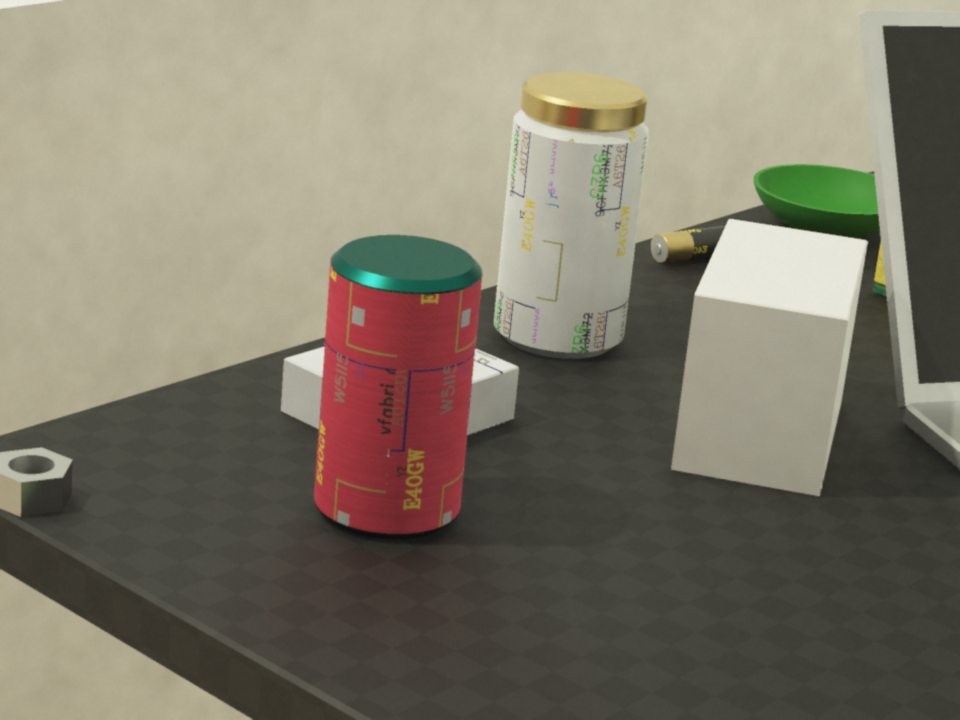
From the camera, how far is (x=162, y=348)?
149.6cm

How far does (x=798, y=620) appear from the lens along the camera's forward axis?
92.9 cm

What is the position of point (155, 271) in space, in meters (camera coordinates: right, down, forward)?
(-0.218, -0.059, 1.468)

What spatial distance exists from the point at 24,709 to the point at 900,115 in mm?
738

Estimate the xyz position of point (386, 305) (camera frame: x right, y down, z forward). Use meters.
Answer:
(-0.039, -0.023, 0.920)

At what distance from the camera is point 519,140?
1154 mm

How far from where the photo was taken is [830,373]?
102.3cm

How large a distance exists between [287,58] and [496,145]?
25.2cm

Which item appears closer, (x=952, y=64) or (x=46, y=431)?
(x=46, y=431)

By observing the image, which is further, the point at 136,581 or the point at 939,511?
the point at 939,511

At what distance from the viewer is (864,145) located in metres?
2.13

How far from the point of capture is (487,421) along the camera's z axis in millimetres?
1084

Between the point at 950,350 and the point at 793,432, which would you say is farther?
the point at 950,350

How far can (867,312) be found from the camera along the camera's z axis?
4.253ft

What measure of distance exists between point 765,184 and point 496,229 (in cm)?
33.2

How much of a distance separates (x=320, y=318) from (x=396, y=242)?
2.140 ft

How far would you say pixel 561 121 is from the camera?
3.721 ft
